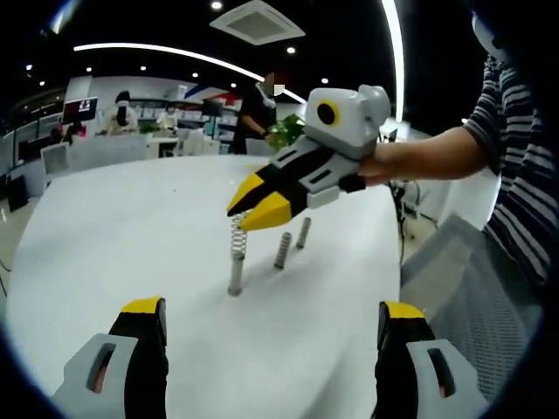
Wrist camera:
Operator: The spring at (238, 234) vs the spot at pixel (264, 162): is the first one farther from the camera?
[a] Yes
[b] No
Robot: [b]
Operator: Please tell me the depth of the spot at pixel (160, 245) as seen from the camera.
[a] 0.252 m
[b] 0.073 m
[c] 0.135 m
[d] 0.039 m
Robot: [a]
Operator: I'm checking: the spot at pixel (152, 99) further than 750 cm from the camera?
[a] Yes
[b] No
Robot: [b]
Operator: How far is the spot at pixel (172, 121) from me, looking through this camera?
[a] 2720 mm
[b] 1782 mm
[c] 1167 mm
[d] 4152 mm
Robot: [a]
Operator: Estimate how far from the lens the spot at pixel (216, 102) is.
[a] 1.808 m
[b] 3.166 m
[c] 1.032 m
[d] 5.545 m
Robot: [b]
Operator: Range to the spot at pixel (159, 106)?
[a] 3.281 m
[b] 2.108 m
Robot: [a]
